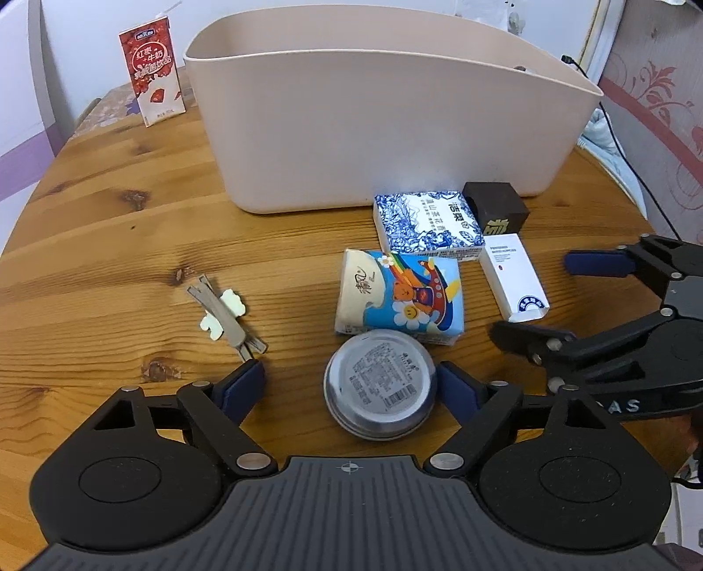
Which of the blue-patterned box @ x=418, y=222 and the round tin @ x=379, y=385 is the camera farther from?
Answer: the blue-patterned box
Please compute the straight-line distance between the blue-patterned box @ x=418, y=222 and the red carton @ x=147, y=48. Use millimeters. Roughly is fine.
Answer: about 335 mm
